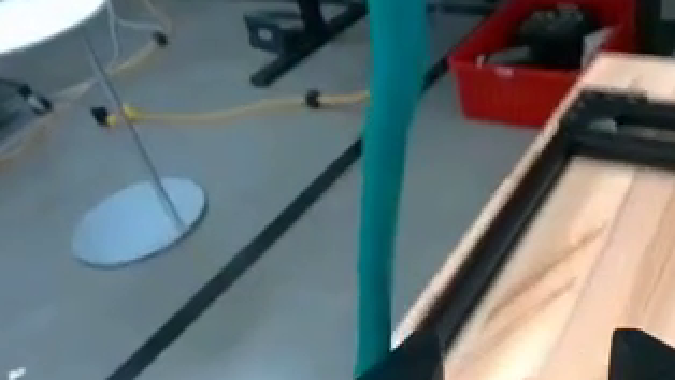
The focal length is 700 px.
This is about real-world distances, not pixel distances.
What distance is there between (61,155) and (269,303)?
1301 millimetres

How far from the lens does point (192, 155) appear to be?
8.069 ft

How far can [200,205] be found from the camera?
2155 millimetres

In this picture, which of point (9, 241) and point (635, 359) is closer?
point (635, 359)

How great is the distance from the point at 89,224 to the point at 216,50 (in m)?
1.218

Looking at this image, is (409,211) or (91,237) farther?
(91,237)

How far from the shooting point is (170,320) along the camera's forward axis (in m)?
1.782

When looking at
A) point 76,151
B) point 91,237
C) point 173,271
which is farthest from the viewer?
point 76,151

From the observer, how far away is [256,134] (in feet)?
8.101

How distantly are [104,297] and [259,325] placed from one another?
1.617 ft

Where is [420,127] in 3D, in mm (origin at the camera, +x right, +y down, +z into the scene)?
(271, -198, 2245)

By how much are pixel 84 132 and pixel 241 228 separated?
3.465ft

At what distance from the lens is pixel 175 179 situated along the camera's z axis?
232.6cm

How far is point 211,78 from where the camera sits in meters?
2.949

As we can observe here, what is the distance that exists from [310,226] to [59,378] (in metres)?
0.716

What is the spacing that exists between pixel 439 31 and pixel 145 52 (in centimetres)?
135.2

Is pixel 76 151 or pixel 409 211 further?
pixel 76 151

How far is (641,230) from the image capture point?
0.479 metres

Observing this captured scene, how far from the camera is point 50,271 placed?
2090mm

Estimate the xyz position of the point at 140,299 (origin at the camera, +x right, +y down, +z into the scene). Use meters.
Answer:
(-0.502, 0.289, 1.885)

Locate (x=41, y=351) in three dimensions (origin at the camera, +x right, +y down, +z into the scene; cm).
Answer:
(-72.0, 40.3, 181.3)

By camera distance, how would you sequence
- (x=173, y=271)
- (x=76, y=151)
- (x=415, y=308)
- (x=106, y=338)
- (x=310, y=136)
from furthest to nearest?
(x=76, y=151) > (x=310, y=136) > (x=173, y=271) > (x=106, y=338) > (x=415, y=308)

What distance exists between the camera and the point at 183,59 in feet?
10.462
